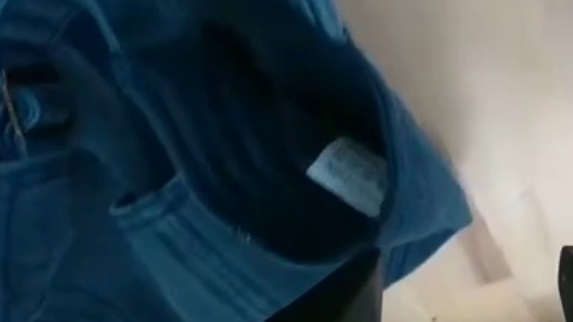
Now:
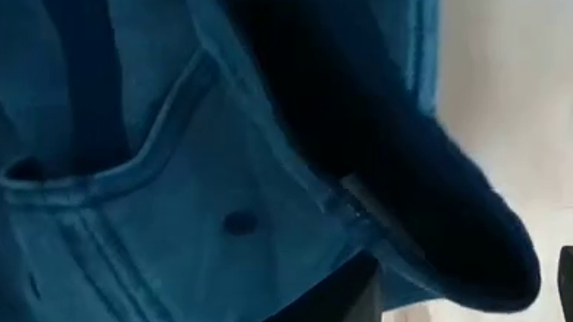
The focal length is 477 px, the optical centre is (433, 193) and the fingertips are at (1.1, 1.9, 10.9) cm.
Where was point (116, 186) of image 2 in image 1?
[182, 189]
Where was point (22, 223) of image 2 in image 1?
[134, 239]
